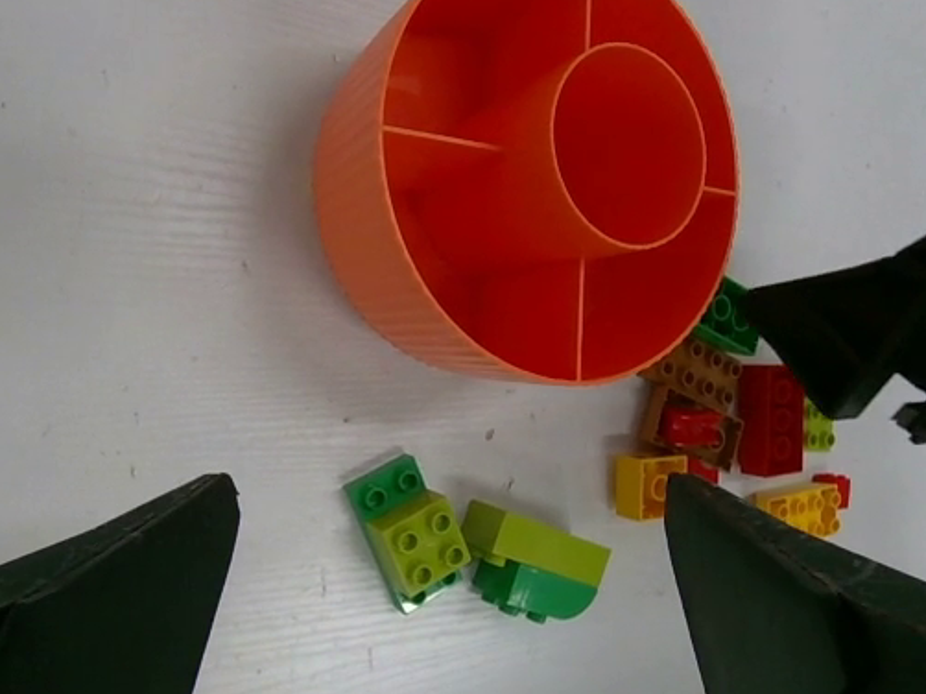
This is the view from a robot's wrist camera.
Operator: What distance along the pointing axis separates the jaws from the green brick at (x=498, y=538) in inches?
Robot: 2.9
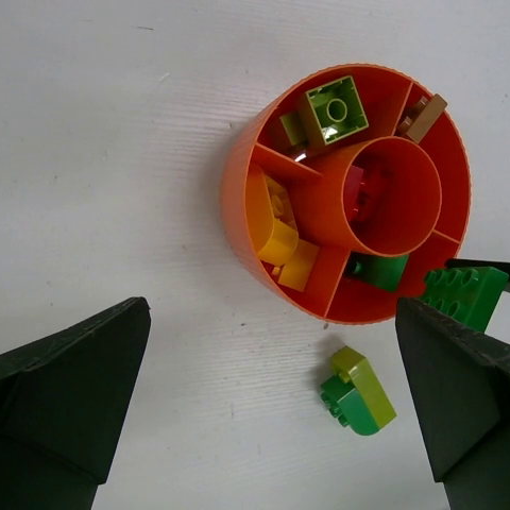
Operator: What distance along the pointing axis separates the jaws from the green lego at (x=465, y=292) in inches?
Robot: 1.0
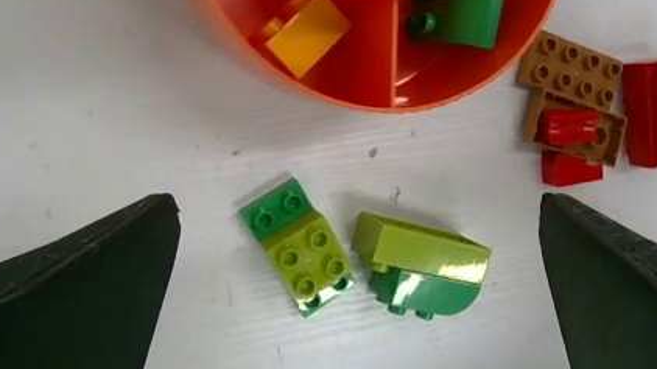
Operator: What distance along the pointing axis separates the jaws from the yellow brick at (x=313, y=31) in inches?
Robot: 4.1
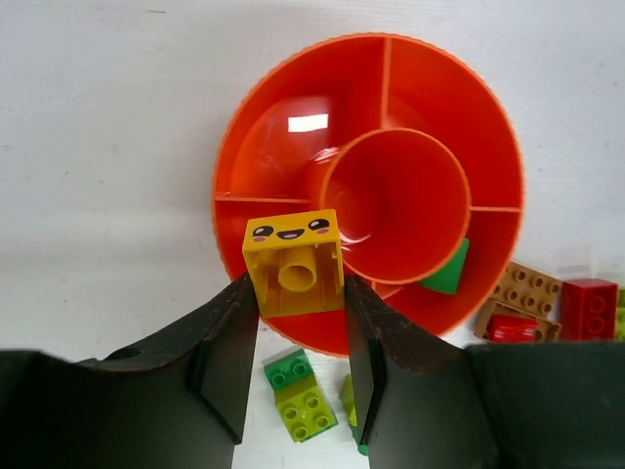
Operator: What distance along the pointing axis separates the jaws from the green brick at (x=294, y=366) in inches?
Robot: 0.7
